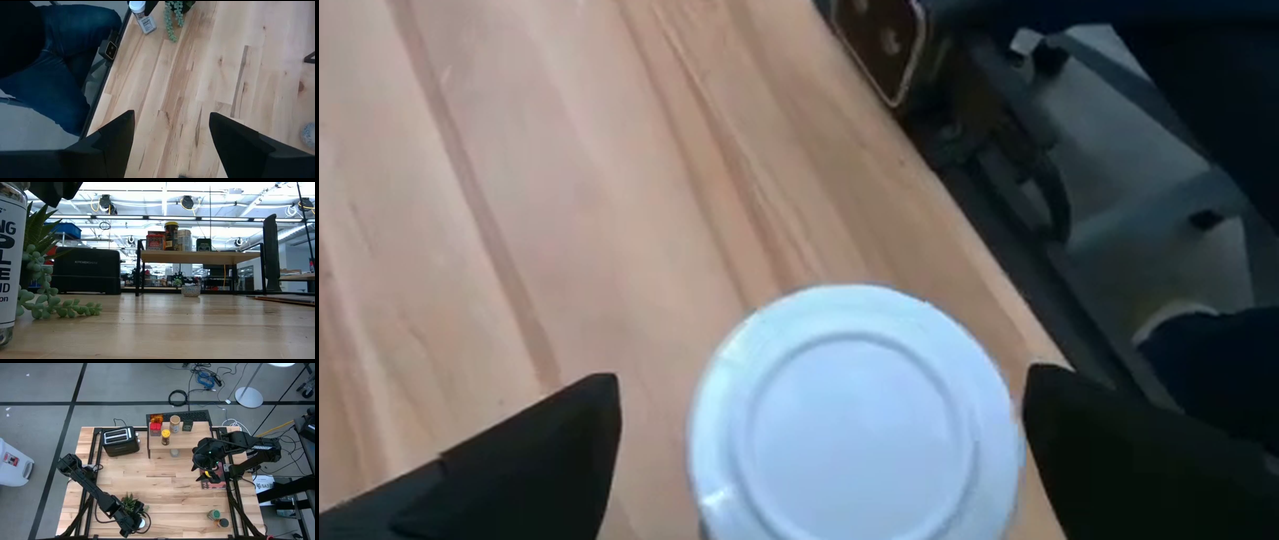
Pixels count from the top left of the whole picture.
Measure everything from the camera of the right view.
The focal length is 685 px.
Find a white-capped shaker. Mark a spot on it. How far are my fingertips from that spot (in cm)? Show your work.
Where the fingertips would meet: pixel (825, 407), depth ≈ 11.0 cm
White-capped shaker: pixel (852, 446), depth ≈ 9.0 cm
Ahead = object depth - fingertip depth = 9.0 - 11.0 = -2.0 cm
Right of the fingertips ≈ 0.2 cm
Down from the fingertips ≈ 0.2 cm
Distance = sqrt(ahead^2 + right^2 + down^2) = sqrt((-2.0)^2 + 0.2^2 + 0.2^2) = 2.0 cm
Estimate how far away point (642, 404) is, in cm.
20.1
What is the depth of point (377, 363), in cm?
21.0
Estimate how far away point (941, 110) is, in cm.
21.2
